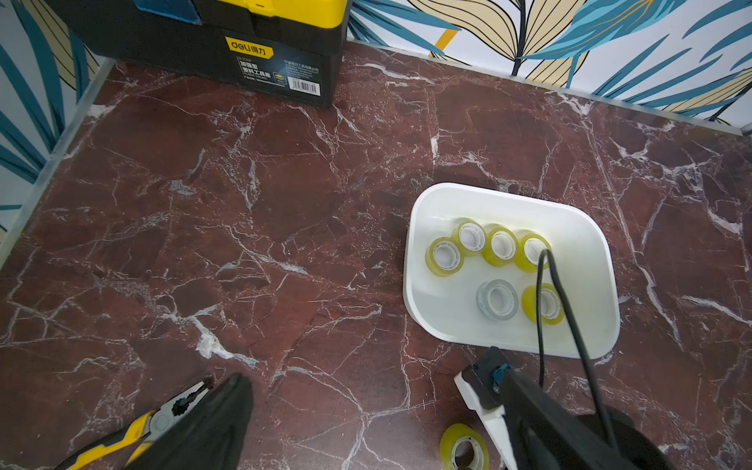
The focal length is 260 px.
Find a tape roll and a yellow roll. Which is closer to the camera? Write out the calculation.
Tape roll: at (458, 434), depth ≈ 28.1 cm
Yellow roll: at (445, 260), depth ≈ 34.1 cm
Depths: 28.1 < 34.1
Closer to the camera: tape roll
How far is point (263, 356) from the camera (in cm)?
28.8
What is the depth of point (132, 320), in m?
0.279
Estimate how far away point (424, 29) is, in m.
0.440
